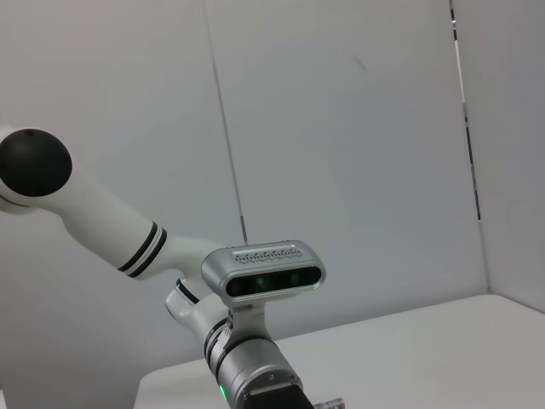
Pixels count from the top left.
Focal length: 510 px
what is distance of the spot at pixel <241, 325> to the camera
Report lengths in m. Roughly 0.436 metres from the viewpoint.
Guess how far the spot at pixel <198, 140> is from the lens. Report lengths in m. Its depth is about 0.827 metres.
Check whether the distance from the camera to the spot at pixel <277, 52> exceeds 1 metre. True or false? False
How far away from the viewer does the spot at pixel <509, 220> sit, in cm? 85.0 centimetres, roughly.
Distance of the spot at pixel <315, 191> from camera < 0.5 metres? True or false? False
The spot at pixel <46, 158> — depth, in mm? Around 455 millimetres.
